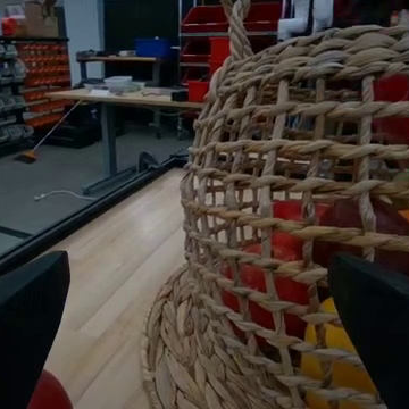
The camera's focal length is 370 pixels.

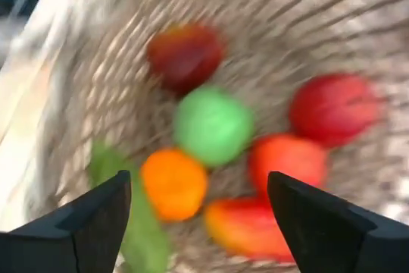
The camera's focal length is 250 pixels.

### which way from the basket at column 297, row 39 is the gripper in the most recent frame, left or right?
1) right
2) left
2

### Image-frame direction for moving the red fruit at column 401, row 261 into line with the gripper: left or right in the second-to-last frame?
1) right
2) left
2

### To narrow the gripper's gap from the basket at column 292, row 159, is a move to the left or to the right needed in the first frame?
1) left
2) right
2

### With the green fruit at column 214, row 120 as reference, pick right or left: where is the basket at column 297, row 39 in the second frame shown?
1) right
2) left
1

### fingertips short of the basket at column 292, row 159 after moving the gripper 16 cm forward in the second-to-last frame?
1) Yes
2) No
2

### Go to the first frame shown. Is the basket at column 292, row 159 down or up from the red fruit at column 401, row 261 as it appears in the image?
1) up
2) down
1

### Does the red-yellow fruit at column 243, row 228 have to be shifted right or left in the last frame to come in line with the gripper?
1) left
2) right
1

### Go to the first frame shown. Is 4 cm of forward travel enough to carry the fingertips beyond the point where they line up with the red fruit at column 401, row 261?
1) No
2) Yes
1

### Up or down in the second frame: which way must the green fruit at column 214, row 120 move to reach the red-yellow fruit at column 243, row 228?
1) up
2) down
2

